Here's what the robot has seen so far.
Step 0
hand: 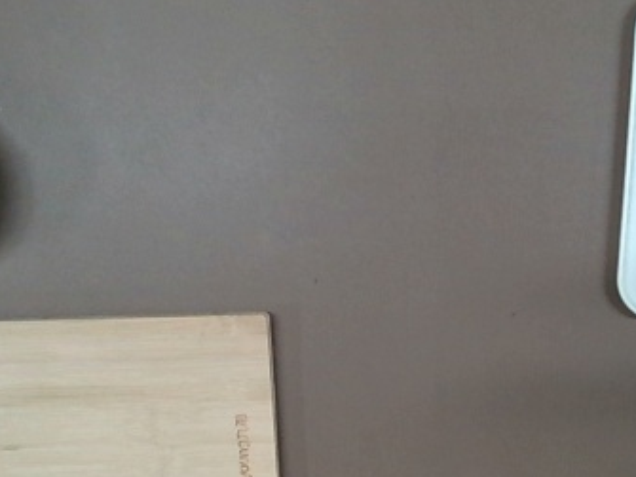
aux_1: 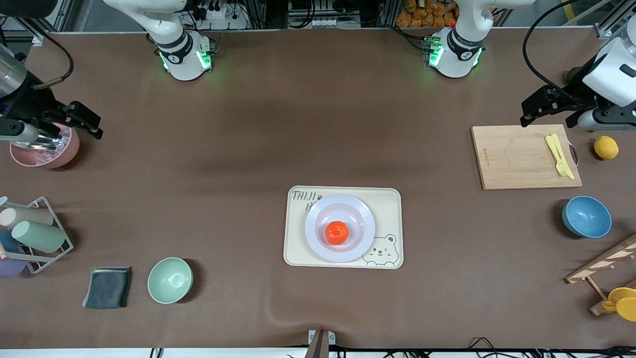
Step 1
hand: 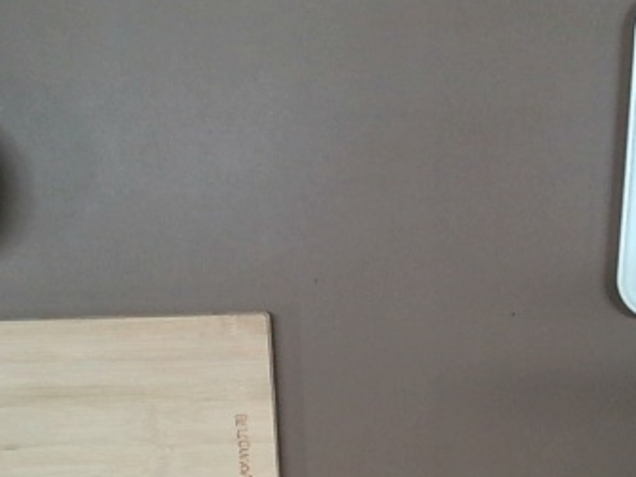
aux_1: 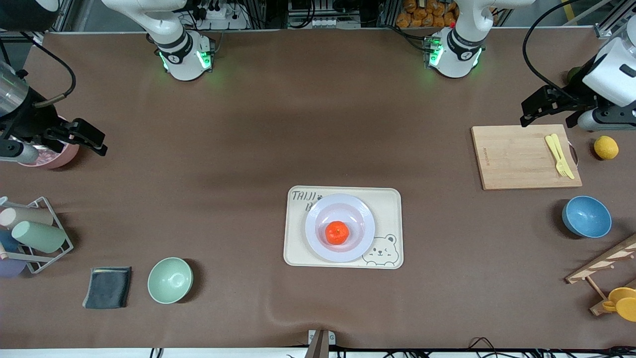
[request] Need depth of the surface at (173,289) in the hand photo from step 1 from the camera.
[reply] 63.0 centimeters.
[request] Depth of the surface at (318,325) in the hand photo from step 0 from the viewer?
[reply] 61.9 centimeters.
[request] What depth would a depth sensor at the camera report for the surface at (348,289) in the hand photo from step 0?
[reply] 61.5 centimeters.
